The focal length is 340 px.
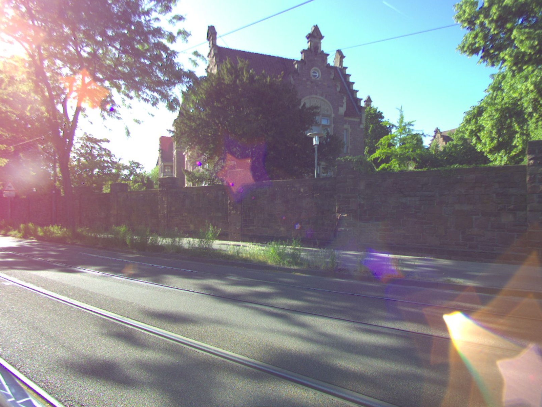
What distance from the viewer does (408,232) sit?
9.47m

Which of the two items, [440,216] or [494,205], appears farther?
[440,216]

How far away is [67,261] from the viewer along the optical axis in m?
10.0

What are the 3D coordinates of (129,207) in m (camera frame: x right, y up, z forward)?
(-7.71, -0.20, 18.26)

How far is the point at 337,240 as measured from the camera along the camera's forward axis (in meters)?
10.8

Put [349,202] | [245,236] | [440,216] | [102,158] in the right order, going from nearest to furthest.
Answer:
[440,216]
[349,202]
[245,236]
[102,158]

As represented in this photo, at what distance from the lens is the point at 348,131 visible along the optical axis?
37633 mm

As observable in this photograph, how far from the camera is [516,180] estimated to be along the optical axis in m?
8.03

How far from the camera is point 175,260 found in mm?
9966

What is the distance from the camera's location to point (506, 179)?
810 centimetres

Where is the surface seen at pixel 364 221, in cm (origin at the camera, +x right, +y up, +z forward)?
(283, -54, 1030)

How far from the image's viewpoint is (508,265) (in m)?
7.87

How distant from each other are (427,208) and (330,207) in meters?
2.88

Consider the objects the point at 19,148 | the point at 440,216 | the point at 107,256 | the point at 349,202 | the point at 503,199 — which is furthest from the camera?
the point at 19,148

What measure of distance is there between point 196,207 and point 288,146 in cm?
827

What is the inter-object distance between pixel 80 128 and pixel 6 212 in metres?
23.3

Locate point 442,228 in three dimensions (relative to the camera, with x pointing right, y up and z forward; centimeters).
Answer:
(450, -62, 895)

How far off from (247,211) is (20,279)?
751 centimetres

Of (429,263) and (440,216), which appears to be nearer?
(429,263)

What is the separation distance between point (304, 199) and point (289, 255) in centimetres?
315

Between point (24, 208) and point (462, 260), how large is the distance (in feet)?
107

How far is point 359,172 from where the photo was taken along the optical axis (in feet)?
34.0
